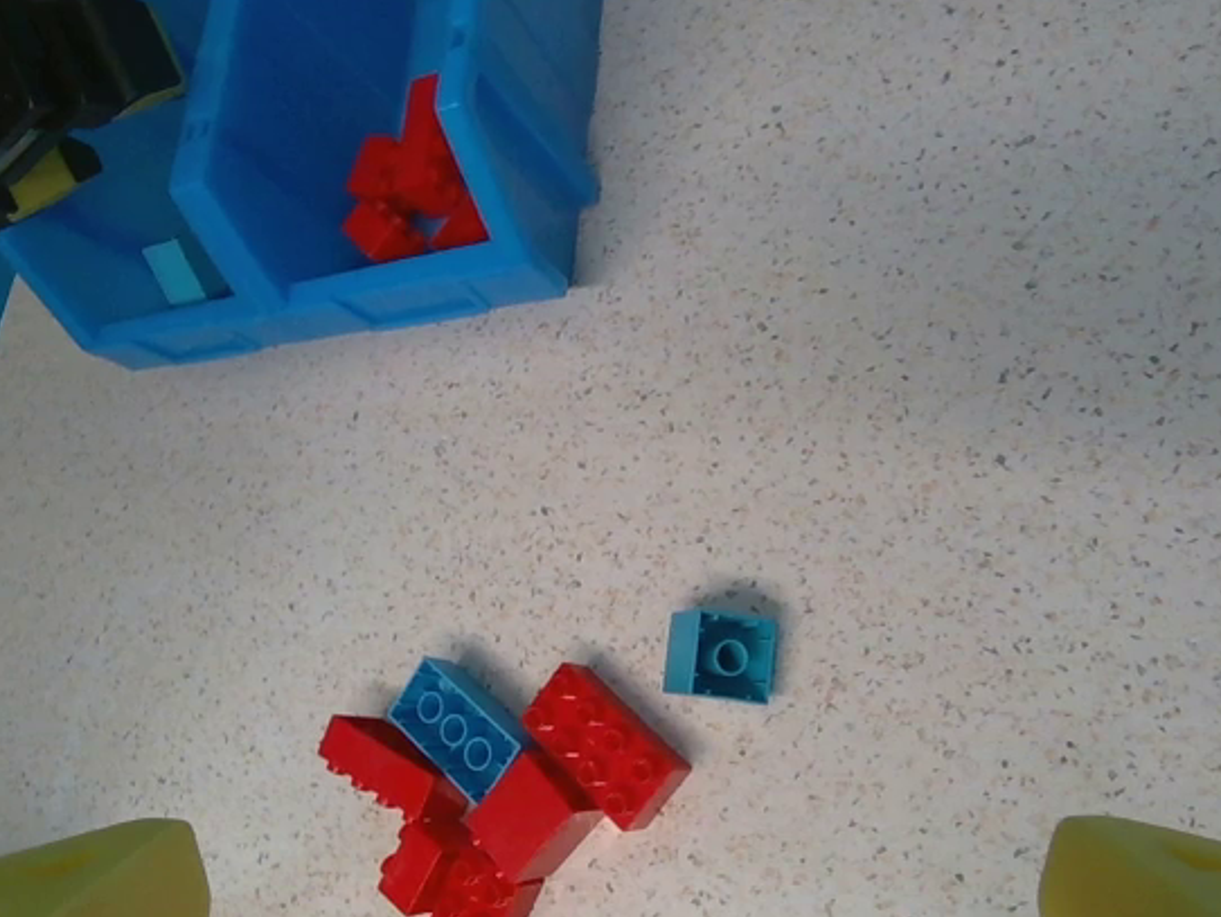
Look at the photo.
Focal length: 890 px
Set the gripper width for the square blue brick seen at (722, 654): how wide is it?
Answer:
about 3.9 cm
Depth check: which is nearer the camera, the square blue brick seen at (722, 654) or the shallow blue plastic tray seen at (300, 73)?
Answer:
the square blue brick
